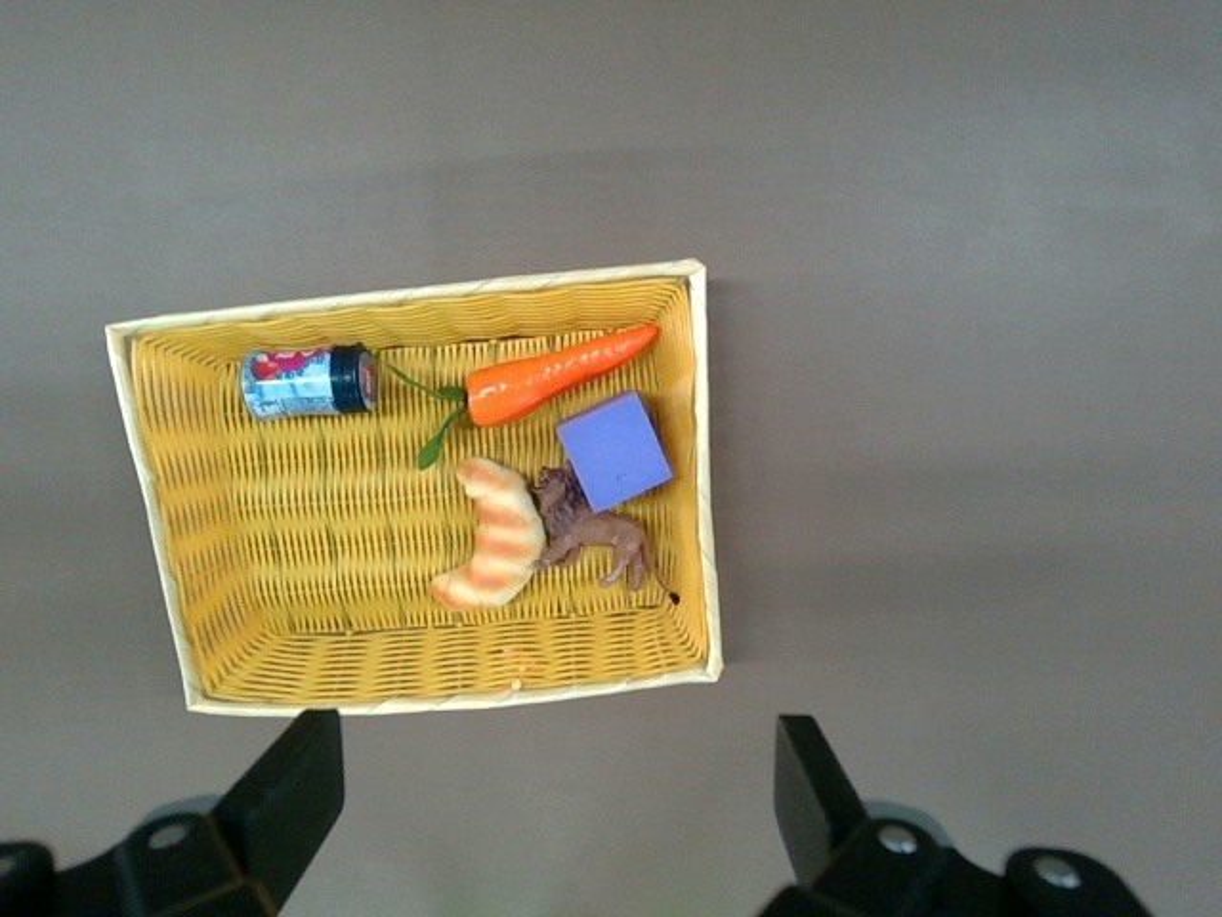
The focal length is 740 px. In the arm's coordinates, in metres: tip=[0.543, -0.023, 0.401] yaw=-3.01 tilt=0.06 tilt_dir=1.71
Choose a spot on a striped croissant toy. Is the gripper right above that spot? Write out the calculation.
Striped croissant toy: at (510, 539)
Spot straight below the gripper: (594, 464)
Offset right in the image ≈ -0.061 m
Offset up in the image ≈ -0.057 m
Image right, in the arm's axes = (cos(yaw), sin(yaw)) = (cos(-3.01), sin(-3.01)) = (-0.991, -0.131)
Image up, in the arm's axes = (-sin(yaw), cos(yaw)) = (0.131, -0.991)
Move = offset right × image right + offset up × image up = -0.061 × (-0.991, -0.131) + (-0.057) × (0.131, -0.991) = (0.053, 0.064) m
Target = tip + move = (0.543, -0.023) + (0.053, 0.064) = (0.596, 0.041) m
Distance to move = √(0.053² + 0.064²) = 0.083 m
Lined up (within 0.02 m)? 0.083 ≥ 0.02, so no
